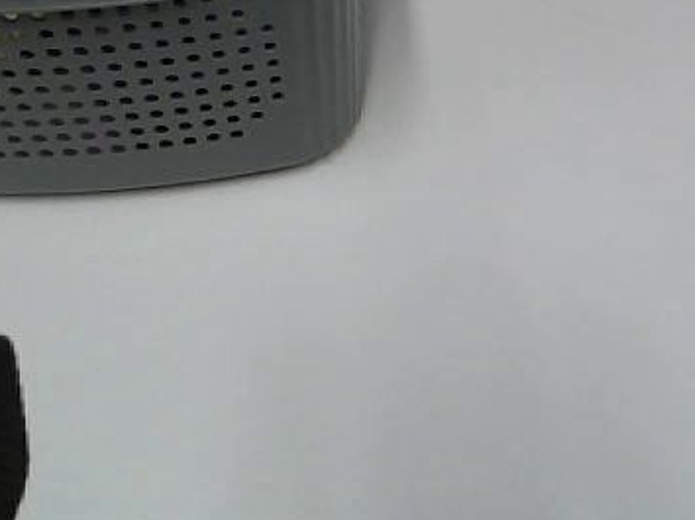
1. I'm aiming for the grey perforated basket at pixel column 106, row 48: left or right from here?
left
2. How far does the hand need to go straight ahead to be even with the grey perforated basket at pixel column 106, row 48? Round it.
~10 inches
